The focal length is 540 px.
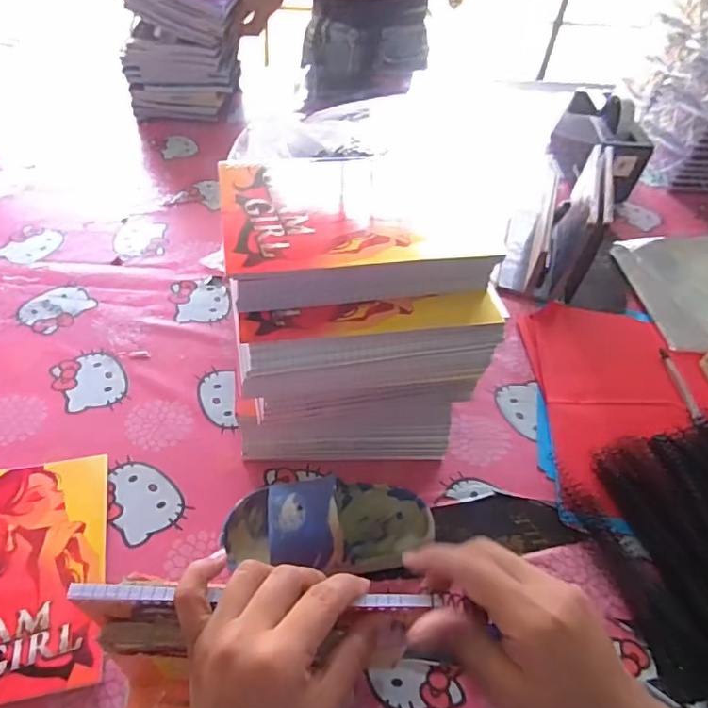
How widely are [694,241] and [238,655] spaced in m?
0.853

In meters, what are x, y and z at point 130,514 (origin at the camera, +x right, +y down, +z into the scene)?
(-0.202, 0.145, 0.454)

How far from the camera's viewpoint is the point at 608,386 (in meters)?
0.612

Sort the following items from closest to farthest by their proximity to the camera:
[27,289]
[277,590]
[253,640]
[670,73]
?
[253,640] < [277,590] < [27,289] < [670,73]

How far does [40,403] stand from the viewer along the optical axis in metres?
0.524

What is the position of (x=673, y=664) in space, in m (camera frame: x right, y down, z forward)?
(0.237, 0.237, 0.419)

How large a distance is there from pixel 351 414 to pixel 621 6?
1.708m

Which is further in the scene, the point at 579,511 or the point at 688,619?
the point at 579,511

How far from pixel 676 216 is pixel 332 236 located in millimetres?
712

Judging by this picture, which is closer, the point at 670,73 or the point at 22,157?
the point at 22,157

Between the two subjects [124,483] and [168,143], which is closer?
[124,483]

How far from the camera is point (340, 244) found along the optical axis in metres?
0.391

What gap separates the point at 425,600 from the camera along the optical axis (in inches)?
11.14

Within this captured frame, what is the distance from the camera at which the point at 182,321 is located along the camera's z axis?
0.625 metres

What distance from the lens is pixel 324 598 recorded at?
0.257m

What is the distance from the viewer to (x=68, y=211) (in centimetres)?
76.1

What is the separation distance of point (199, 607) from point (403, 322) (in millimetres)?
244

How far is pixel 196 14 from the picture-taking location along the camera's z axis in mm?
873

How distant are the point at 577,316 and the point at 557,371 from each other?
0.098m

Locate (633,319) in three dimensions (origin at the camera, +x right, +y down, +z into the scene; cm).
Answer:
(33.4, -3.7, 70.5)

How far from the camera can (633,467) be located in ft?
1.677

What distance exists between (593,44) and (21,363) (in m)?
1.791

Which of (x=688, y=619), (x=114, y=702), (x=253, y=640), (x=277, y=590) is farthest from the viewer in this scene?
(x=688, y=619)
